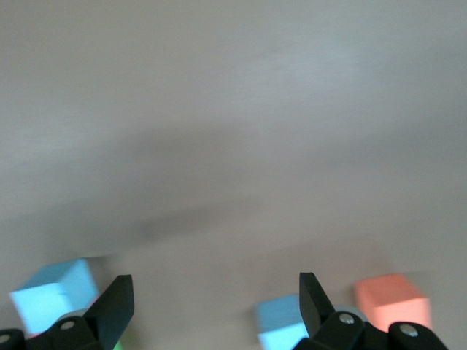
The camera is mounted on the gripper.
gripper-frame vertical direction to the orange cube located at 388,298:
down
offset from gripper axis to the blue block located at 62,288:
0.20 m left; 0.10 m down
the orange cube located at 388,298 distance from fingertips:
0.31 m
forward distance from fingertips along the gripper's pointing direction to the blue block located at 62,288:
0.17 m
